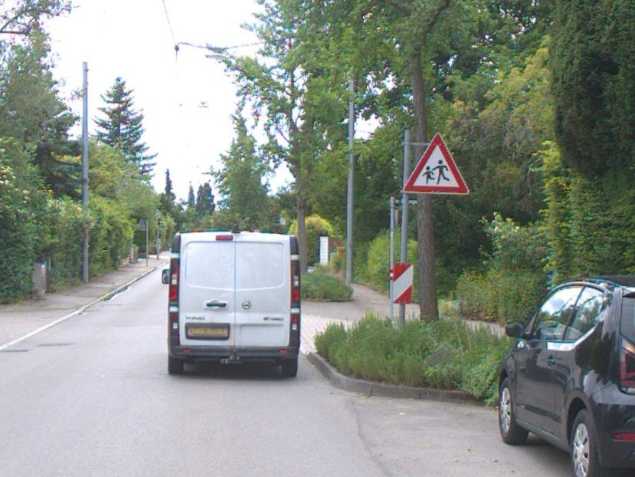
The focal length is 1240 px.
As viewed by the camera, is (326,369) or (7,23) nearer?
(326,369)

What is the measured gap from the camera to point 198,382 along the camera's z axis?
1615cm

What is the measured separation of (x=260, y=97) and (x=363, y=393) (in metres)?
28.4

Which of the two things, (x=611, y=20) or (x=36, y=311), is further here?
(x=36, y=311)

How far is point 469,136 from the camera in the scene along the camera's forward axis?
40.8 meters

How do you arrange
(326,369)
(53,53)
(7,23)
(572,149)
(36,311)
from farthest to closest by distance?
(53,53), (7,23), (36,311), (572,149), (326,369)

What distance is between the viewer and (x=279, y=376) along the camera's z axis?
56.7 feet

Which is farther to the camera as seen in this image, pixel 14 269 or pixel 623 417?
pixel 14 269

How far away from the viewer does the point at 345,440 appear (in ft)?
36.3

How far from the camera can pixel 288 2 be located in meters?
15.9

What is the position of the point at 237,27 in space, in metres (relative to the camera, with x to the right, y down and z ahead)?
(-2.77, -6.96, 43.07)

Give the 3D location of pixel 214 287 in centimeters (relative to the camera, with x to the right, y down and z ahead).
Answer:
(-137, 62, 1627)

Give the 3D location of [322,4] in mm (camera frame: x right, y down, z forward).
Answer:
(55, -2974, 16619)

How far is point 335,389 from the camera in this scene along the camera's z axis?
1545 cm

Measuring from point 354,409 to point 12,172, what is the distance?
23196mm

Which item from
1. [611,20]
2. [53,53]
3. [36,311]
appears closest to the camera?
[611,20]

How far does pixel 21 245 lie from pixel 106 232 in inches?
975

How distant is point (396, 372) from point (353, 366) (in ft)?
4.06

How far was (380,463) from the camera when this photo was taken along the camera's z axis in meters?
9.84

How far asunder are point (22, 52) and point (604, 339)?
30886mm

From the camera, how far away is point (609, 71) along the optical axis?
18.3m

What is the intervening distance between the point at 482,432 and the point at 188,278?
5.83m

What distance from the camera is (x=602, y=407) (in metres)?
8.47
